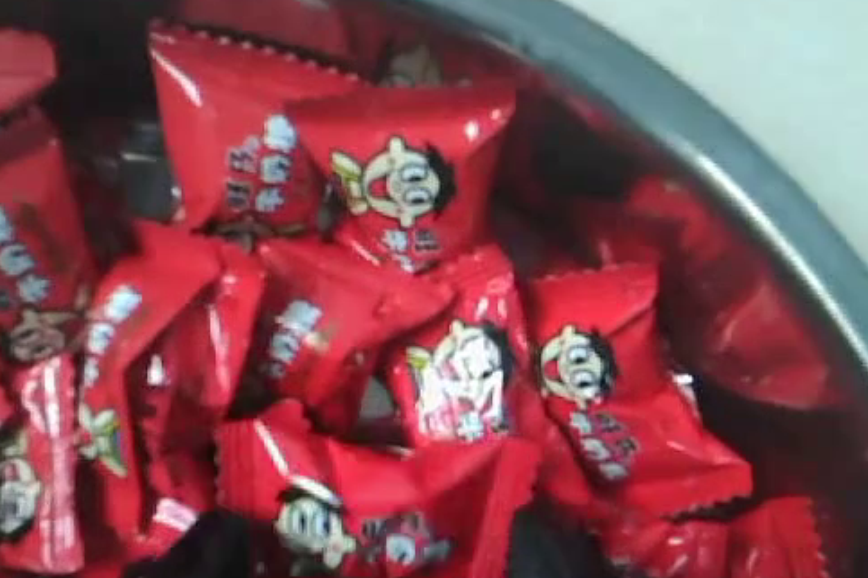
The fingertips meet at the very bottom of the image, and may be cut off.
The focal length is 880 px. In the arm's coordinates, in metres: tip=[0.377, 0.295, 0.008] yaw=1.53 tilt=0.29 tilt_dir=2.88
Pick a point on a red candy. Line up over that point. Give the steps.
Red candy: pixel (412, 155)
Where the gripper would land: (379, 571)
Error right in the picture ≈ 0.003 m
Error up in the picture ≈ 0.055 m
Picture right, in the arm's axes = (cos(yaw), sin(yaw)) = (cos(1.53), sin(1.53)) = (0.041, 0.999)
Picture up, in the arm's axes = (-sin(yaw), cos(yaw)) = (-0.999, 0.041)
Move = error right × picture right + error up × picture up = 0.003 × (0.041, 0.999) + 0.055 × (-0.999, 0.041) = (-0.055, 0.005) m
Target = tip + move = (0.377, 0.295) + (-0.055, 0.005) = (0.322, 0.300) m
Distance to move = √((-0.055)² + 0.005²) = 0.055 m
Lined up before moving (within 0.02 m)? 0.055 ≥ 0.02, so no
